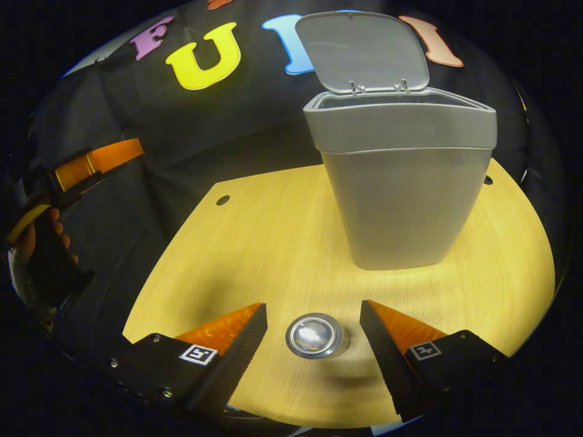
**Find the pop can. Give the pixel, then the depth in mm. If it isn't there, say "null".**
(316, 335), 157mm

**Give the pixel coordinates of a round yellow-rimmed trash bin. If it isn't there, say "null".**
null

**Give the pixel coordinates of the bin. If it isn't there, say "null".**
(406, 195)

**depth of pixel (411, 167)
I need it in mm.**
141mm.

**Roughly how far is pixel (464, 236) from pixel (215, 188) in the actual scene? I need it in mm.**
802mm.

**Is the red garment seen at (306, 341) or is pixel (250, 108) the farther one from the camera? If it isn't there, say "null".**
null

